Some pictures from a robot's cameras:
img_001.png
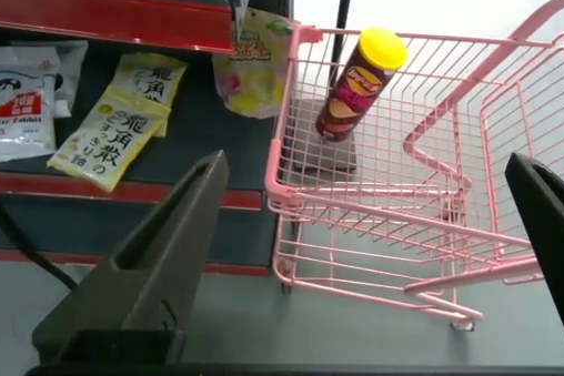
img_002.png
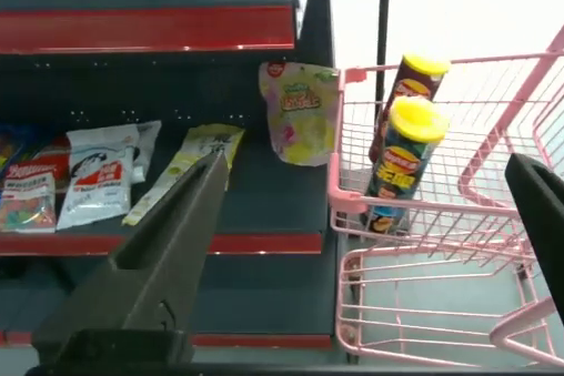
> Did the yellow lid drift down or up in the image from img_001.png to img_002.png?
down
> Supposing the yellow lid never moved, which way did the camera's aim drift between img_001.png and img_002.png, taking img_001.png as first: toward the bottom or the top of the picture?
the top
